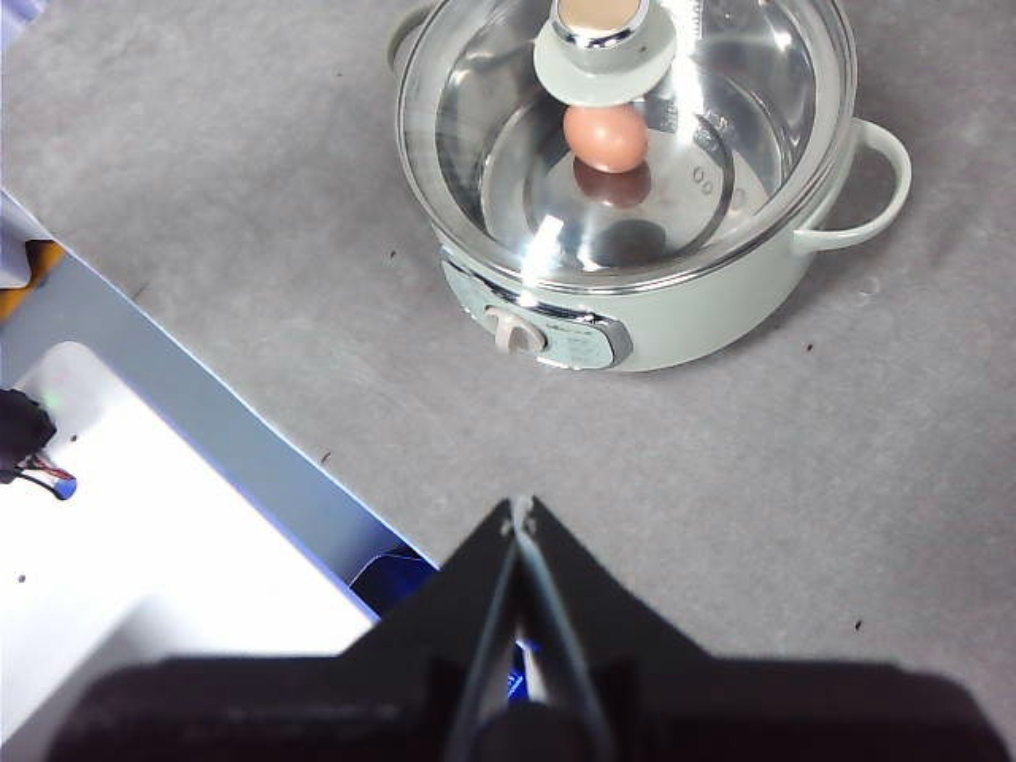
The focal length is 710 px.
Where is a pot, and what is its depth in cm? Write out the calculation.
Pixel: (699, 318)
Edges: (410, 186), (910, 186)
Apparent size = 910 − 410 = 500 px
Real size ≈ 25.2 cm
Depth = focal length × real size ÷ apparent size = 710 × 25.2 ÷ 500 = 35.8 cm
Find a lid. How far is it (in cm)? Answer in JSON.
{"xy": [762, 96], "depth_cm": 43.3}
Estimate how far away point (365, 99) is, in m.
0.589
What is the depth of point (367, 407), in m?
0.502
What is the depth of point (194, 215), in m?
0.586
